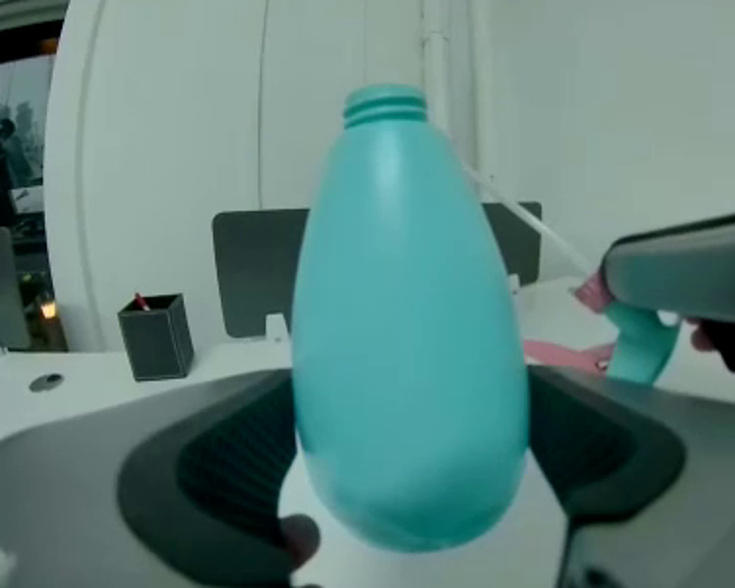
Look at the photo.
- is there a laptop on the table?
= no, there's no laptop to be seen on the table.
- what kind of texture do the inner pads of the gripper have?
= ridged, with thin parallel lines
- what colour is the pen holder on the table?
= black
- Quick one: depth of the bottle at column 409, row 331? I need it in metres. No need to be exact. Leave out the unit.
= 0.06
